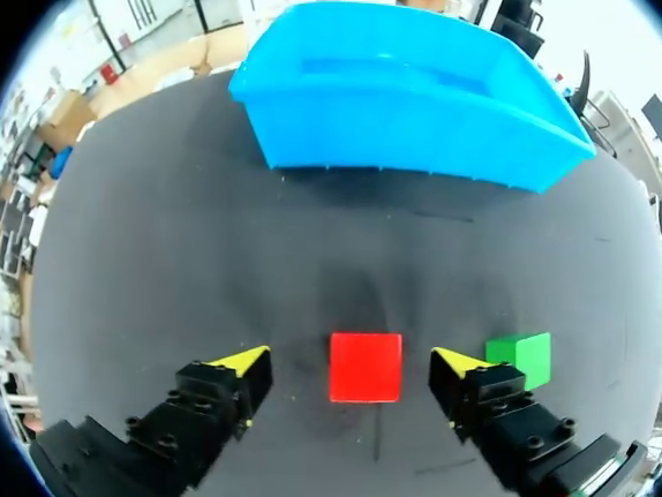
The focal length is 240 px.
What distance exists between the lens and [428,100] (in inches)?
3.61

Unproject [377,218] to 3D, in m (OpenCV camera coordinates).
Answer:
(0.027, -0.018, 0.141)

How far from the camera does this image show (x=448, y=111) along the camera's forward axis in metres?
0.095

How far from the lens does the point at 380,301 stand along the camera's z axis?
12.6 centimetres

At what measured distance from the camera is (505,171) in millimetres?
132

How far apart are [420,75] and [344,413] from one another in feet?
0.944

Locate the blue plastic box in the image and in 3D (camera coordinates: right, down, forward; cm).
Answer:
(408, 128), at (4.0, -6.4, 11.3)

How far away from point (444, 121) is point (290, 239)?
0.107m

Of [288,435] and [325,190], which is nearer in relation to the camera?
[288,435]

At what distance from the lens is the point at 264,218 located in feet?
0.470

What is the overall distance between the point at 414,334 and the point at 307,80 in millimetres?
136

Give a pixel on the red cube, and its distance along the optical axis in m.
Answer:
[366, 366], 0.090 m

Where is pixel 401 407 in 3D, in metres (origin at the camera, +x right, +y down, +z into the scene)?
(0.037, 0.086, 0.107)

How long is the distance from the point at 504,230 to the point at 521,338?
7.8 centimetres

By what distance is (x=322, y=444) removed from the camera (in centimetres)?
10.1

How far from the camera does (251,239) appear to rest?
13.9 centimetres

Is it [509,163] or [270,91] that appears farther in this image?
[509,163]

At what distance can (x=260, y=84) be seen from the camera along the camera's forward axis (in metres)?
0.088

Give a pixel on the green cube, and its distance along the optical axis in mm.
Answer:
[520,354], 86 mm

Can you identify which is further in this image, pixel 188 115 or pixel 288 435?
pixel 188 115
